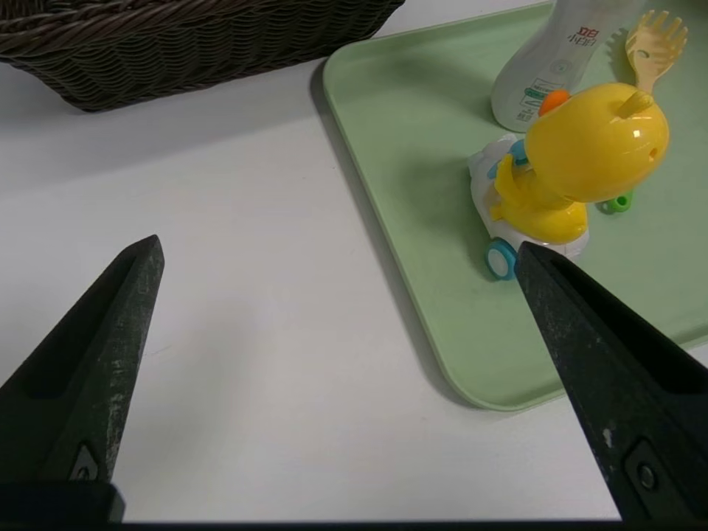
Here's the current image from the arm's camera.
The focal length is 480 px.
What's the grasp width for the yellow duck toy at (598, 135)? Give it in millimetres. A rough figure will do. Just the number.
49
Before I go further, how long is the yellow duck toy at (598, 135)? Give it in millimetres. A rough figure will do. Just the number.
88
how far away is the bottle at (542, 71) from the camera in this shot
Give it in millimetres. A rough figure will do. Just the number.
283
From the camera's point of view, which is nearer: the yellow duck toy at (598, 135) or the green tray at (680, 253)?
yellow duck toy
